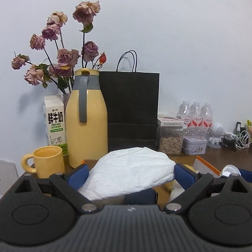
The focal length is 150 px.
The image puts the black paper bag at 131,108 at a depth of 55.4 cm.
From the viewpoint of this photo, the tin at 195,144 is 56.8 cm away.
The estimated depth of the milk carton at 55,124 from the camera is 49.0 cm.
